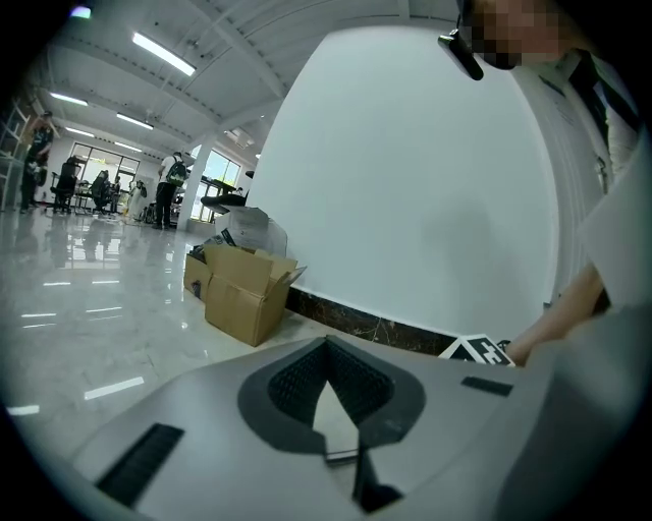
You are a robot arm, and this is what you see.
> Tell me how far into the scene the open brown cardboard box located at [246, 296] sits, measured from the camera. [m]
0.333 m
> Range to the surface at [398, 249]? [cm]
47.8 cm
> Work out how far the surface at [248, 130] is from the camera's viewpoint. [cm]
332.7 cm
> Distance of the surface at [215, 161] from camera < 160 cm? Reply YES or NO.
NO
